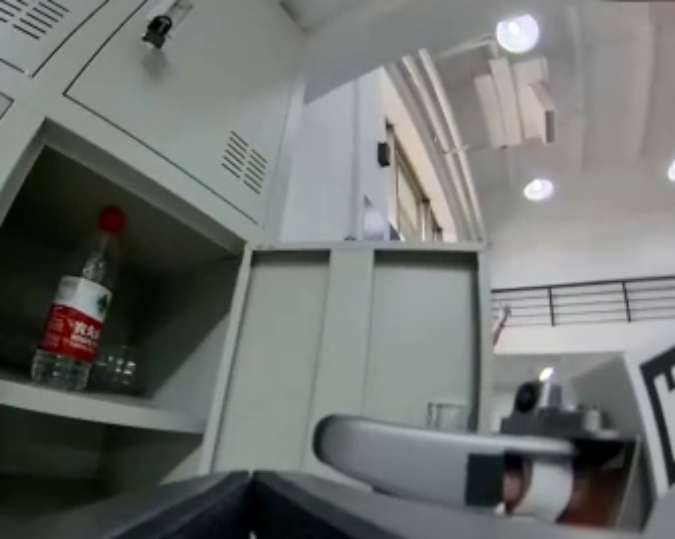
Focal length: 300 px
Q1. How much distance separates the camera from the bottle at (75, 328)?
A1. Roughly 23.1 centimeters.

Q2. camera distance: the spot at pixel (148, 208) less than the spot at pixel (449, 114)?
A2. yes

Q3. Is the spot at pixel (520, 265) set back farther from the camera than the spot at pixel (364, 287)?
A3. yes

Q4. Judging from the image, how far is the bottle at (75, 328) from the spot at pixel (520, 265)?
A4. I get 751.5 centimeters.

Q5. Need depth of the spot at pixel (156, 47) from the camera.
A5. The camera is 24.7 centimeters from the spot at pixel (156, 47).

